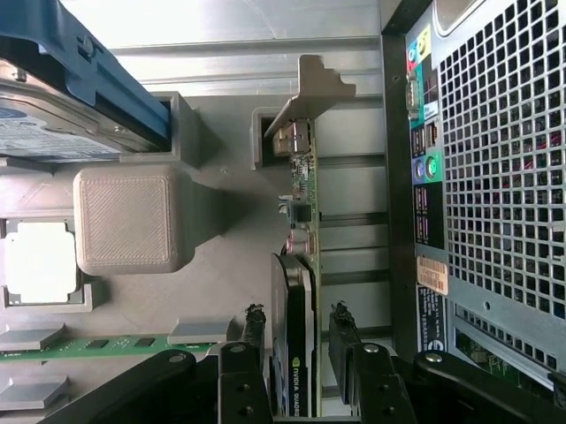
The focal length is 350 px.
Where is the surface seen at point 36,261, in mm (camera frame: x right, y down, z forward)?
(-150, 27, 210)

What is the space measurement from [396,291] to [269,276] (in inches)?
3.31

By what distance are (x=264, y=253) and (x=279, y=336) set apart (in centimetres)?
7.1

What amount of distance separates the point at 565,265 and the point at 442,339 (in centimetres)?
13.1

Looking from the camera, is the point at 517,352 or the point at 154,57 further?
the point at 154,57

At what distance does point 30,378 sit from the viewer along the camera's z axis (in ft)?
0.747

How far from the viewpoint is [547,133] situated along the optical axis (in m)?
0.112

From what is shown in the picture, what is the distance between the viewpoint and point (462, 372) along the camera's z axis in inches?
3.59

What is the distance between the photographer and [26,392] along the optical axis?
0.216 meters

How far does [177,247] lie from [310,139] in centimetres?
8.3

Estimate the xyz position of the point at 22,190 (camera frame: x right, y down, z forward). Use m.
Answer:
(-0.168, -0.017, 0.223)

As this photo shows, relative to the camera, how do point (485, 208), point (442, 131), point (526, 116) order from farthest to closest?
point (442, 131) → point (485, 208) → point (526, 116)

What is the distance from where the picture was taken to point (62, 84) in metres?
0.097

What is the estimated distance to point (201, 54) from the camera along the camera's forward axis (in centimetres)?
23.1

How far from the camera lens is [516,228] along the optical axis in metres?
0.131

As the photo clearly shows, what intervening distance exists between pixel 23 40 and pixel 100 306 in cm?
18.8

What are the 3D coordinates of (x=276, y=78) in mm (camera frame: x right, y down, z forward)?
(-4, -93, 234)

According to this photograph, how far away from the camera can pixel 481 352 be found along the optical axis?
0.613 ft

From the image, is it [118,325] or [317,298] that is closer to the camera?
[317,298]

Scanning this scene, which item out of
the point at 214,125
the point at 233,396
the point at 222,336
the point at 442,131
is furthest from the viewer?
the point at 214,125

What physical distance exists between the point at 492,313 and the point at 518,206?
4.9 cm

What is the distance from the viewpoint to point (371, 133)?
236 mm

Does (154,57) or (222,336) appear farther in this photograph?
(154,57)
